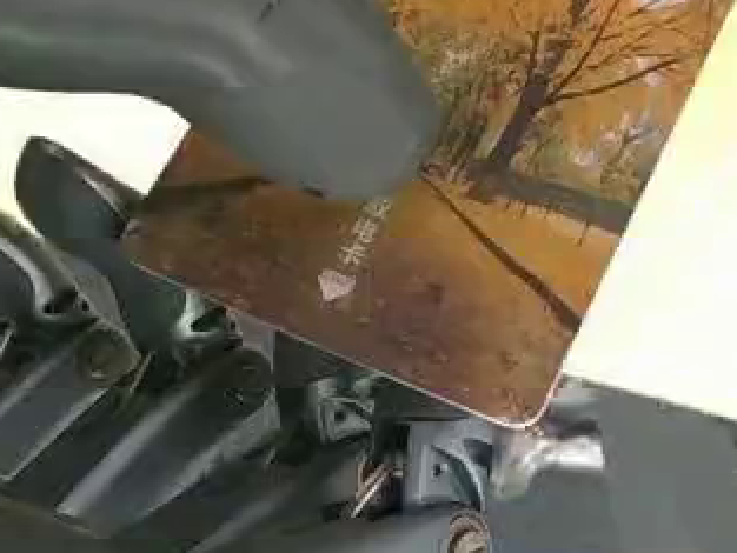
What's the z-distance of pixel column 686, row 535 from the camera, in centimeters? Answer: The camera is 137.5 cm from pixel column 686, row 535.
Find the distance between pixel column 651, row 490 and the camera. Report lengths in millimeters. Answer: It's about 1448 mm away.
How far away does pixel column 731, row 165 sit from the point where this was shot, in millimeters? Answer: Pixel column 731, row 165 sits about 382 mm away.
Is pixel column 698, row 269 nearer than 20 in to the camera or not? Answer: Yes
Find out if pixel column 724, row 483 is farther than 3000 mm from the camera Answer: No
